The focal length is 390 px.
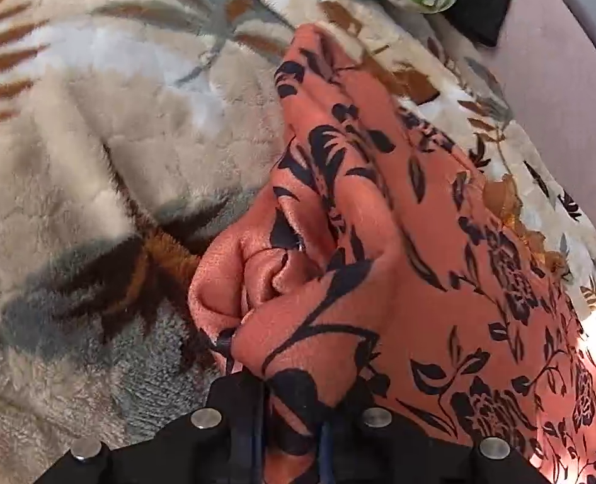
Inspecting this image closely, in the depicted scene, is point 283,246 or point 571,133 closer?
point 283,246

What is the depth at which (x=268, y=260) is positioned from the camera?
0.416 feet

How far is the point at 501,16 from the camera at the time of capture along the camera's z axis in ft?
1.180

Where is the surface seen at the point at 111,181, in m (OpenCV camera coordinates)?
(-0.066, -0.022, 0.125)

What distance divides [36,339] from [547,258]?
409 mm

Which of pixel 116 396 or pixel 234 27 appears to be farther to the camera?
pixel 234 27

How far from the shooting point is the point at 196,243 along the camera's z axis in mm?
146

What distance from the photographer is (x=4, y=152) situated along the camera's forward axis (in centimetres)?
10.7

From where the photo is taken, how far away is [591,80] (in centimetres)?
39.6

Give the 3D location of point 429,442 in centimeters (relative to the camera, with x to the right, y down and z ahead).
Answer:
(2.8, 4.2, 7.1)

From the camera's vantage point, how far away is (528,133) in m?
0.440

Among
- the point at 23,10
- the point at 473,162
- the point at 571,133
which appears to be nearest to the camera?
the point at 23,10

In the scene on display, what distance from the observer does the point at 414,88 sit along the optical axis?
28.9 centimetres

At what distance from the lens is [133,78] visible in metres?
0.154

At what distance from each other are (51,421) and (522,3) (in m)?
0.568

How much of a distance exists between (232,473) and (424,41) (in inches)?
17.19

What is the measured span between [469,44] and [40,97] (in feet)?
1.445

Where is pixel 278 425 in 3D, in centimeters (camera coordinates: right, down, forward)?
(-0.4, 4.3, 8.4)

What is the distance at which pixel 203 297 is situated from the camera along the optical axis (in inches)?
4.88

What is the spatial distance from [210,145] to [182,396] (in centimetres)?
10.7

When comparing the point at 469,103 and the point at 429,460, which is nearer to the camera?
the point at 429,460

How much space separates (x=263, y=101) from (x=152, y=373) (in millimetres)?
148

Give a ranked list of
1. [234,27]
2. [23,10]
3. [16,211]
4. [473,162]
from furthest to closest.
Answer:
[473,162] → [234,27] → [23,10] → [16,211]
